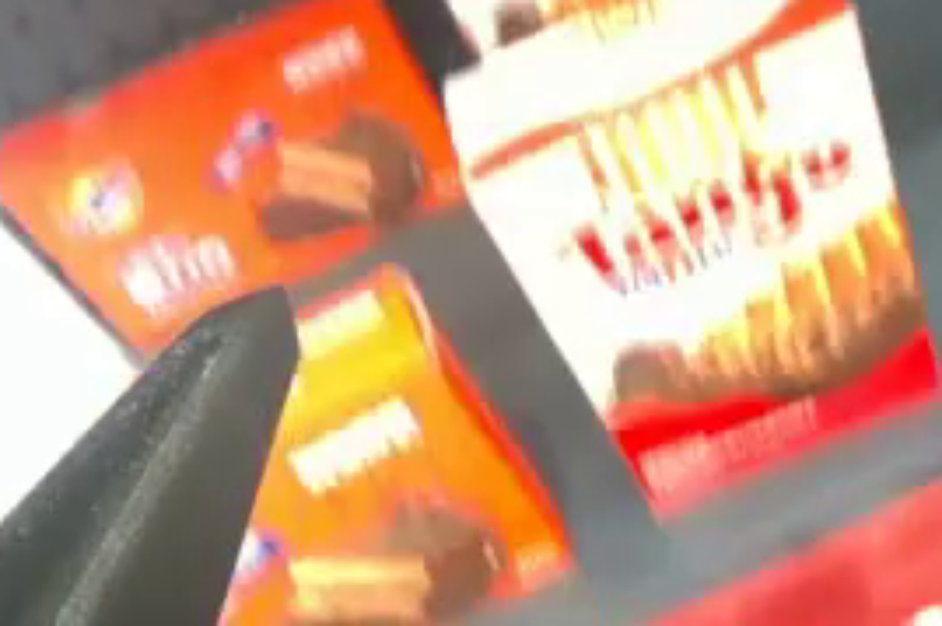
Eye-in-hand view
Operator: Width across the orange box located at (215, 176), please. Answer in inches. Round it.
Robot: 4 inches
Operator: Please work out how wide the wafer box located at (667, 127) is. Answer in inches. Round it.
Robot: 4 inches
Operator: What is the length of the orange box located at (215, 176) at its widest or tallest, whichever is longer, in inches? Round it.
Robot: 7 inches
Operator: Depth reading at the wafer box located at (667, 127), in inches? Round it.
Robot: 10 inches
